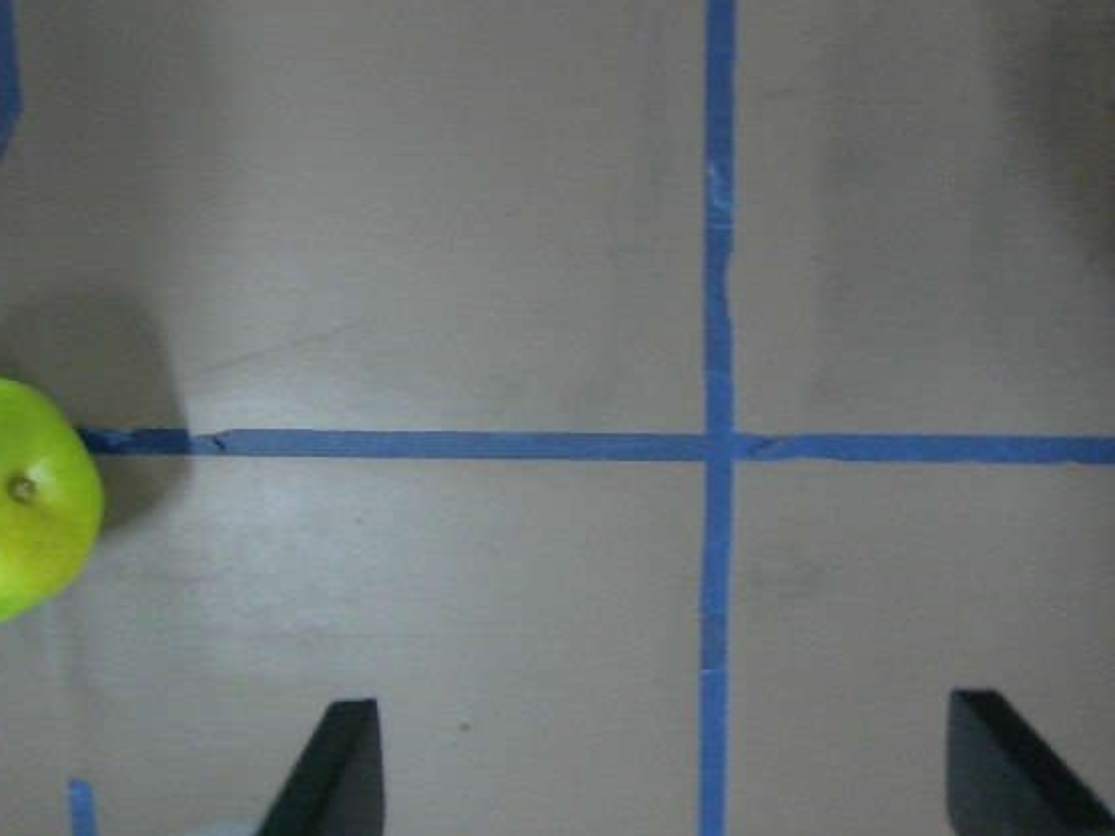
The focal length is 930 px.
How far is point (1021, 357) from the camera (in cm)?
31.3
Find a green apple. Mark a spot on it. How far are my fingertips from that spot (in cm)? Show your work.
Where the fingertips would meet: at (658, 716), depth: about 16.0 cm
Green apple: at (21, 480), depth: about 28.1 cm
Forward = object depth - fingertip depth = 28.1 - 16.0 = 12.1 cm
Right of the fingertips: about -18.4 cm
Down from the fingertips: about -2.8 cm
Total distance = sqrt(forward^2 + right^2 + down^2) = sqrt(12.1^2 + (-18.4)^2 + (-2.8)^2) = 22.2 cm
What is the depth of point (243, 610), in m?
0.345
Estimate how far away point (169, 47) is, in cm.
31.3
